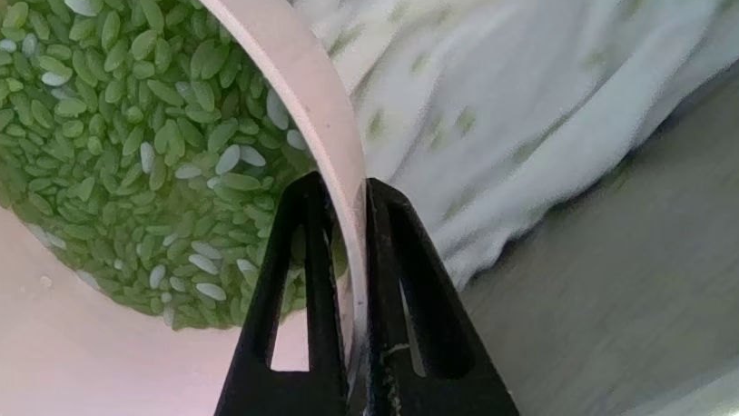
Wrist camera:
Question: Tell me how far into the scene the crumpled cloth at (522,48) sits, measured from the camera.
A. 16.6 cm
B. 35.1 cm
Answer: B. 35.1 cm

Question: how far between the spot at pixel (686,31) and the crumpled cloth at (522,48)
A. 2.3 cm
B. 15.2 cm
C. 4.3 cm
D. 8.1 cm
Answer: D. 8.1 cm

Question: Distance, the spot at pixel (343,24) to the spot at pixel (586,86)?
A. 14.4 cm
B. 29.9 cm
Answer: A. 14.4 cm

Question: Give me the depth of the spot at pixel (612,53).
A. 16.7 cm
B. 34.3 cm
C. 70.4 cm
D. 8.2 cm
Answer: B. 34.3 cm

Question: If I'm looking through this camera, how far away is the spot at pixel (343,24)?
A. 73.8 cm
B. 35.7 cm
C. 315.9 cm
D. 152.7 cm
Answer: B. 35.7 cm

Question: how far away is the spot at pixel (608,144) from the camera in this shot
A. 57.7 cm
B. 35.3 cm
Answer: B. 35.3 cm

Question: Find the depth of the spot at pixel (541,192).
A. 9.3 cm
B. 4.6 cm
C. 18.5 cm
D. 37.0 cm
Answer: D. 37.0 cm

